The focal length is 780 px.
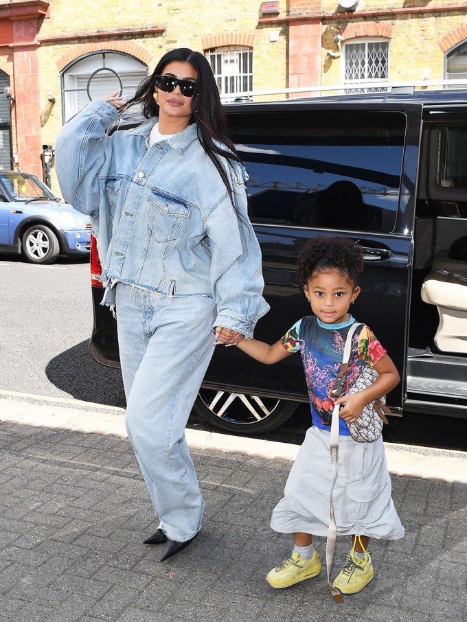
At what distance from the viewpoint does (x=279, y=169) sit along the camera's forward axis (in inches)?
172

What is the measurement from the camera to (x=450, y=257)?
5336mm

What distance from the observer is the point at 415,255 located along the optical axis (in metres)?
5.29

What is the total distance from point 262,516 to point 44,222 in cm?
1014

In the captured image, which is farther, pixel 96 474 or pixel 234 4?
pixel 234 4

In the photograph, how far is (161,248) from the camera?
9.73ft

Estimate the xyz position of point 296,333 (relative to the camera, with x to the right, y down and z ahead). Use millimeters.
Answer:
(234, 86, 2893)

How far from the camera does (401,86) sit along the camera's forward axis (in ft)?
14.7

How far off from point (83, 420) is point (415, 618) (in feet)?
8.54

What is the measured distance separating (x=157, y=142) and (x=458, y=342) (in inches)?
98.4

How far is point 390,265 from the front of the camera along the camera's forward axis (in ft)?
13.4

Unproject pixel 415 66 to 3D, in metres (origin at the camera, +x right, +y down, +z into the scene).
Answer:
(4.22, -5.66, 18.00)

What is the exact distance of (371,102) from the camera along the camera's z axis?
4203 millimetres

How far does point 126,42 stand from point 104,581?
1938cm

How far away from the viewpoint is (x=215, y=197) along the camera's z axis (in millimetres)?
2934

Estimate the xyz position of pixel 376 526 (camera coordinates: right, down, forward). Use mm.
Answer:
(523, 793, 2857)

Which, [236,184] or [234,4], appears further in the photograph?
[234,4]

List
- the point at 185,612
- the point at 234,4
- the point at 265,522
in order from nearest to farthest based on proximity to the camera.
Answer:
1. the point at 185,612
2. the point at 265,522
3. the point at 234,4

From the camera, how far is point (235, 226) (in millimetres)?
2959

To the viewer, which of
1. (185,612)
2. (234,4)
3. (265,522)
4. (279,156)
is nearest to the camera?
(185,612)

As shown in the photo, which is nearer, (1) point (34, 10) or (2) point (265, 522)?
(2) point (265, 522)

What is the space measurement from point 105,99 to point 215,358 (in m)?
1.88

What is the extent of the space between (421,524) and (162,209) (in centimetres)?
180
